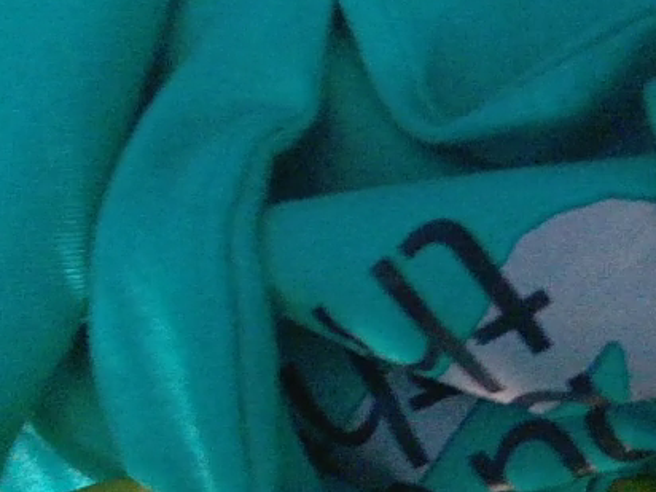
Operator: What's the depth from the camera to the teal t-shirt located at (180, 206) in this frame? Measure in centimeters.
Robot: 7.2 centimeters
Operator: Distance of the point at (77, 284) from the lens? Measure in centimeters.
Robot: 8.3 centimeters
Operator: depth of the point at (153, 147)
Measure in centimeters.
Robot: 7.7 centimeters
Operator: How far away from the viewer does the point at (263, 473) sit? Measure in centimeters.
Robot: 7.1 centimeters
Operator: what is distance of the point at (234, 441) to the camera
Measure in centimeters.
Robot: 7.0 centimeters
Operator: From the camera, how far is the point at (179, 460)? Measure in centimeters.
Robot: 7.3 centimeters
